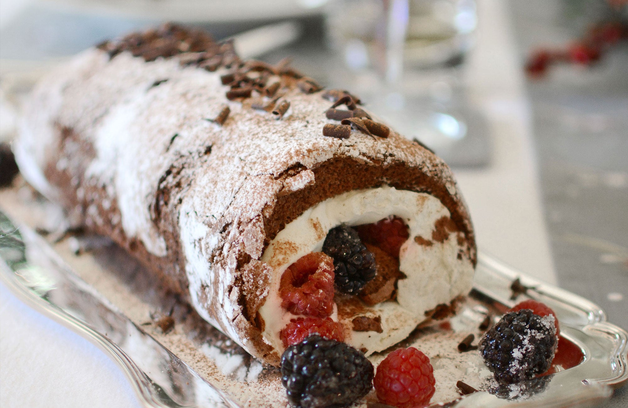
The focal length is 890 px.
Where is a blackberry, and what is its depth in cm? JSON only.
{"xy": [519, 346], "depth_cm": 25.3}
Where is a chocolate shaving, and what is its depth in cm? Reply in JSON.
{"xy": [338, 94], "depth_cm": 29.0}
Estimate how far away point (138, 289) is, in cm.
31.0
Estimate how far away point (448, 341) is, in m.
0.28
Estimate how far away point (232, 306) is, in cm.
25.4
